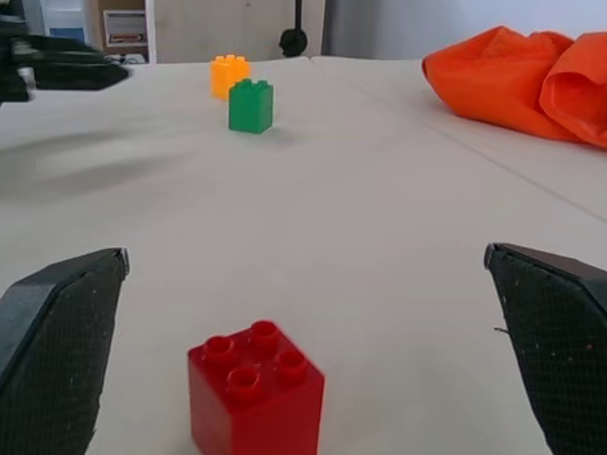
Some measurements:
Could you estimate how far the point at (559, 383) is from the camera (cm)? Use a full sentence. The z-distance from the camera to the point at (559, 383) is 8.0 centimetres.
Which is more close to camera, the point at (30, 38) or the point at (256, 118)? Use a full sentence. The nearer to the camera, of the point at (30, 38) and the point at (256, 118), is the point at (30, 38).
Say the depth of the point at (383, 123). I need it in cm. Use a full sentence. The camera is separated from the point at (383, 123) by 52.4 centimetres.
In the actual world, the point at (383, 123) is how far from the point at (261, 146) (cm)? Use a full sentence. distance from the point at (383, 123) to the point at (261, 146) is roughly 14.4 centimetres
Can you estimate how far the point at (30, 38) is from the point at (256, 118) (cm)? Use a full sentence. The segment joining the point at (256, 118) and the point at (30, 38) has a length of 19.1 centimetres.
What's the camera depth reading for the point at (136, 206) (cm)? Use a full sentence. In this image, the depth of the point at (136, 206) is roughly 33.1 centimetres.
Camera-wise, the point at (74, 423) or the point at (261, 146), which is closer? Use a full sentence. When the point at (74, 423) and the point at (261, 146) are compared by distance to the camera, the closer is the point at (74, 423).
